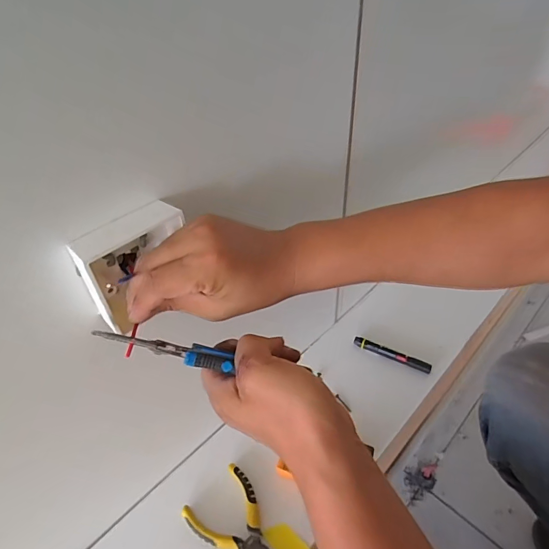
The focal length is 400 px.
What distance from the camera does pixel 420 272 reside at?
0.34 meters

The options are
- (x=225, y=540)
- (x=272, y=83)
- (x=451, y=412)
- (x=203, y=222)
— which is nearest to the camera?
(x=203, y=222)

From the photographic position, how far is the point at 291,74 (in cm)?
40.7

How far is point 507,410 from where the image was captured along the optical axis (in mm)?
458

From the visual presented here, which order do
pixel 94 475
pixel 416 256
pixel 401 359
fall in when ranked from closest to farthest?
pixel 416 256 → pixel 94 475 → pixel 401 359

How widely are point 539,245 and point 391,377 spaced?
417 mm

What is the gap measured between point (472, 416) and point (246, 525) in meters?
0.50

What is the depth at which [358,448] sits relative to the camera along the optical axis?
0.880 ft

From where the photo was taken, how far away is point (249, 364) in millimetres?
265

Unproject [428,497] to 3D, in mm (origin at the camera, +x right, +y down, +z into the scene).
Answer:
(269, 389, 702)

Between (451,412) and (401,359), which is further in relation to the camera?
(451,412)

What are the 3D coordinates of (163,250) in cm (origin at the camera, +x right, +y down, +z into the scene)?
(-8.2, -1.8, 29.2)

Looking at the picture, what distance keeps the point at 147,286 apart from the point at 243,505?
384 millimetres

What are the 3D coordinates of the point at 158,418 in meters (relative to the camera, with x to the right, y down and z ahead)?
(-0.175, 0.216, 0.602)

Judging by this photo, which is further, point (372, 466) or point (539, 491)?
point (539, 491)

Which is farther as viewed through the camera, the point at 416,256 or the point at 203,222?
the point at 416,256

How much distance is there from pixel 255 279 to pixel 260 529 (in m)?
0.38

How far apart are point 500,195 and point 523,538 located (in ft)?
2.07

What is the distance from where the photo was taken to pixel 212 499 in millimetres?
539

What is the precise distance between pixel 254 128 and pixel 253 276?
0.22m

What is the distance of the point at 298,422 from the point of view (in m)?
0.25

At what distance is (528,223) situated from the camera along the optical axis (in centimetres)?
30.5

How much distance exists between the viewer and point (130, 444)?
1.923 ft
